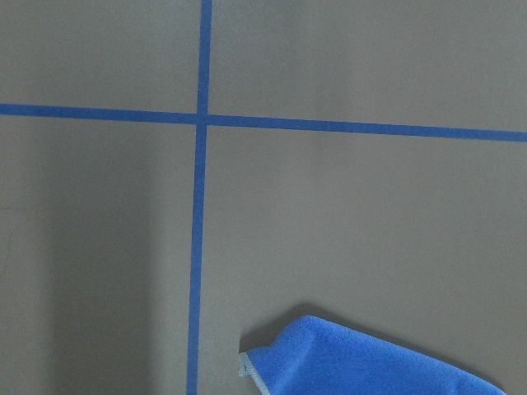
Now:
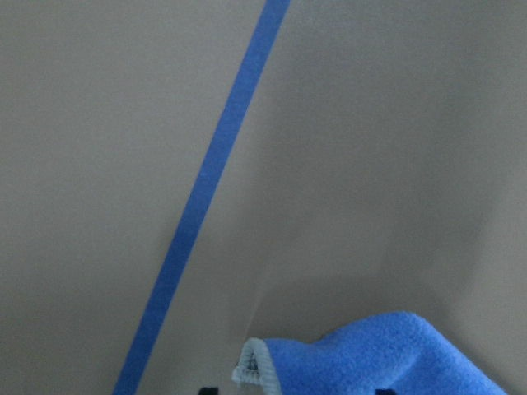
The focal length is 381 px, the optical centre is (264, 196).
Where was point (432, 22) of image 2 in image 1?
[271, 178]
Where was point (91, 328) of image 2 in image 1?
[165, 377]
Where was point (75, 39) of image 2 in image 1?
[112, 247]
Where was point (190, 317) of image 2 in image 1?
[210, 354]
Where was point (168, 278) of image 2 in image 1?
[193, 339]
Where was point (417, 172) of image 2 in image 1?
[290, 247]
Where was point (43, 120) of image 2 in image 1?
[110, 289]
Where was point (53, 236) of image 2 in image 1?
[132, 340]
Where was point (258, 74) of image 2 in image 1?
[201, 231]
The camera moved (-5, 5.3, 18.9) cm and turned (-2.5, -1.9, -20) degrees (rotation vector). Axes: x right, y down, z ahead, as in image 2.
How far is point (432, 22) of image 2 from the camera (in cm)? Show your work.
Match in image 1: (271, 178)
Lens distortion: small
Without the rotation = (271, 178) rotated by (2.5, 1.9, 20) degrees = (292, 167)
Shift in y = 167 - 22 = 145 px
Pixels from centre = 167 - 196 = -29 px
Depth = (focal length * move down - pixels from centre * move ahead) / shift = (381 * 5.3 - (-29) * 18.9) / 145 = (2019.3 - (-548.1)) / 145 = 2567.4 / 145 = 17.7 cm
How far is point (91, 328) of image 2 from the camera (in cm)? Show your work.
Match in image 1: (165, 377)
Lens distortion: small
Without the rotation = (165, 377) rotated by (2.5, 1.9, 20) degrees = (128, 315)
Shift in x = 128 - 91 = 37 px
Pixels from centre = 128 - 264 = -136 px
Depth = (focal length * move right - pixels from centre * move ahead) / shift = (381 * (-5) - (-136) * 18.9) / 37 = (-1905 - (-2570.4)) / 37 = 665.4 / 37 = 18.0 cm
